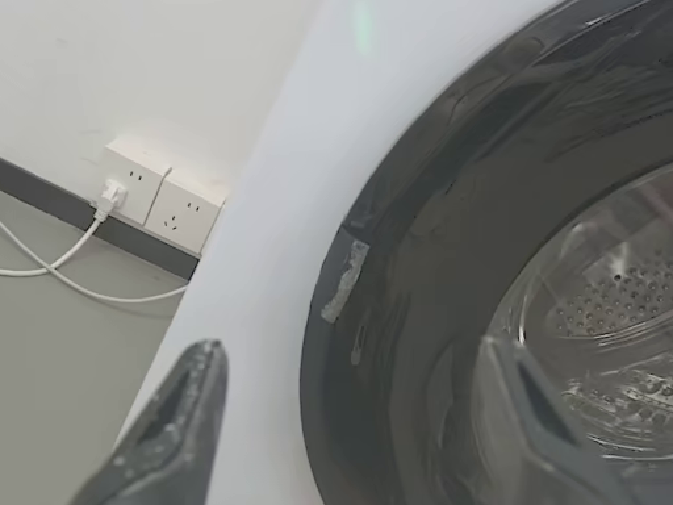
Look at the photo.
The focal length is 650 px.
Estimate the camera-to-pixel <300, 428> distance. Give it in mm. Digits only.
404

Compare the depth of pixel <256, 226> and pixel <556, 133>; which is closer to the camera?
pixel <556, 133>

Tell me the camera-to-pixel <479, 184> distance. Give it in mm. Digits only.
296

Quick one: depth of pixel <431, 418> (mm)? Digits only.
360

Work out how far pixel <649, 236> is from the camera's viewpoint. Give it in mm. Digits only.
367

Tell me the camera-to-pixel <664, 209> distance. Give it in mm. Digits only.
356

